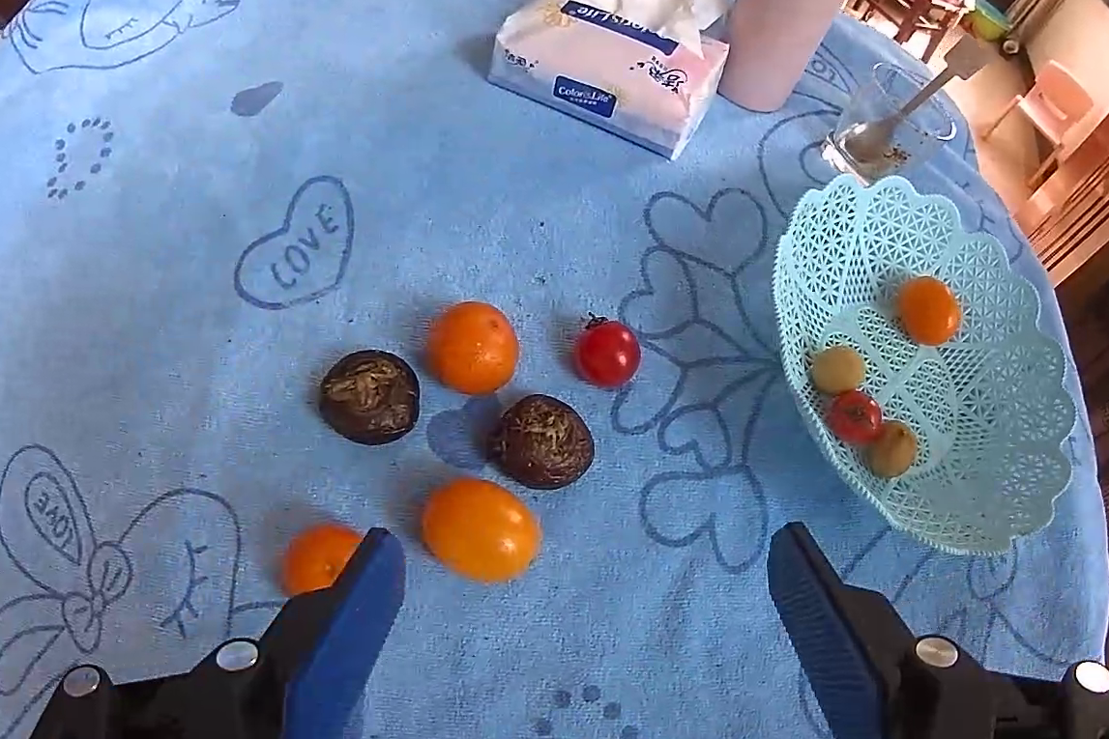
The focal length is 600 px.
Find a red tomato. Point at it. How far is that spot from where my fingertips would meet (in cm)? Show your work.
Where the fingertips would meet: at (585, 532), depth ≈ 13.1 cm
Red tomato: at (604, 352), depth ≈ 25.8 cm
Forward = object depth - fingertip depth = 25.8 - 13.1 = 12.7 cm
Right of the fingertips ≈ 0.8 cm
Down from the fingertips ≈ -4.6 cm
Distance = sqrt(forward^2 + right^2 + down^2) = sqrt(12.7^2 + 0.8^2 + (-4.6)^2) = 13.5 cm
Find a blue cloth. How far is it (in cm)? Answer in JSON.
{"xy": [240, 151], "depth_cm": 28.0}
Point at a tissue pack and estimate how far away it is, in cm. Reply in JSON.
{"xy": [627, 64], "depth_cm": 30.2}
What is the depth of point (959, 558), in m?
0.269
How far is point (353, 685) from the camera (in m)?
0.081
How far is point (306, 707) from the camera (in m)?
0.065
